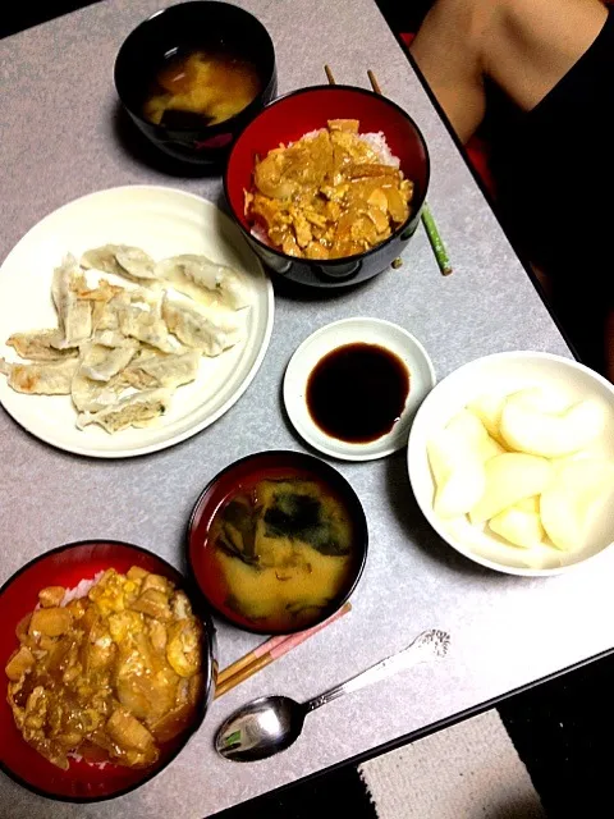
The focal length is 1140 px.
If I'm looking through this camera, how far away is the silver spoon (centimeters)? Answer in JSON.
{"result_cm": 73.4}
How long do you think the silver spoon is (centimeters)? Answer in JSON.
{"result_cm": 16.5}
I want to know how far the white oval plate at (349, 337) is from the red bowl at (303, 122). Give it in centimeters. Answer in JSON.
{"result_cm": 16.3}
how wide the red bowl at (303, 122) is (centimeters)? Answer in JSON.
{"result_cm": 14.3}
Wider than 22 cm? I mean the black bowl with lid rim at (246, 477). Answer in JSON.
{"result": false}
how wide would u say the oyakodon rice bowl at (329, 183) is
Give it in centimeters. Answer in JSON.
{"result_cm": 14.0}
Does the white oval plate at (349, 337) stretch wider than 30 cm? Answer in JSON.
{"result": false}
